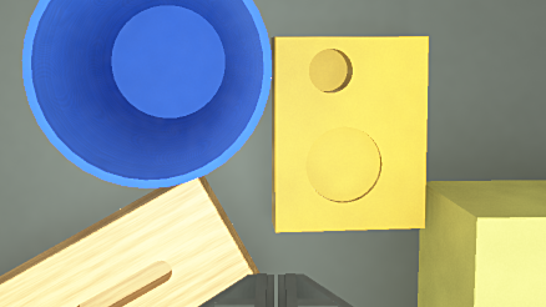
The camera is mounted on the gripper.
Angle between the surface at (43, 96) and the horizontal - 80 degrees
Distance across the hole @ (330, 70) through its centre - 2cm
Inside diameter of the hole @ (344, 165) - 4cm
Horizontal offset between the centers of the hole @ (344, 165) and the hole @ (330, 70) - 5cm
